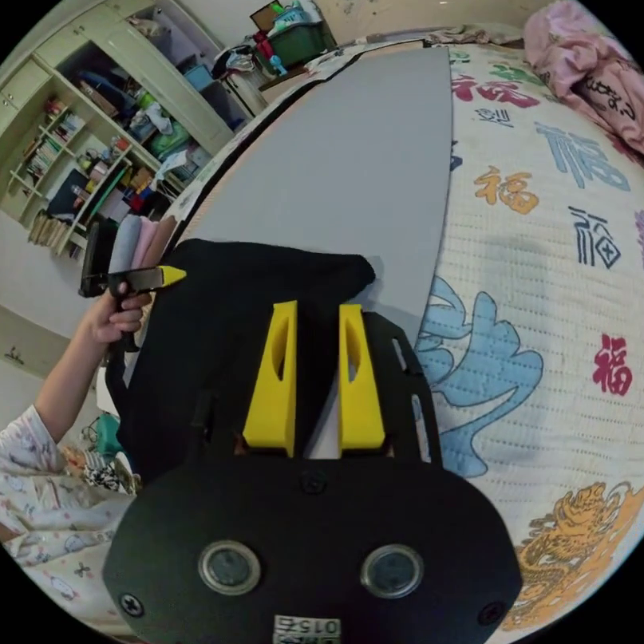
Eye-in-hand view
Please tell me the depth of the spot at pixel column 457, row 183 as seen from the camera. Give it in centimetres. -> about 14.9 cm
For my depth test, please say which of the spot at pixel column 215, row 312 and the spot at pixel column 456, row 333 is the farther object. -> the spot at pixel column 215, row 312
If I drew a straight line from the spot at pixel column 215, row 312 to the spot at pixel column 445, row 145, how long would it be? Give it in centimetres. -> about 28.6 cm
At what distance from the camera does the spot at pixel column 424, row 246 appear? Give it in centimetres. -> about 14.3 cm
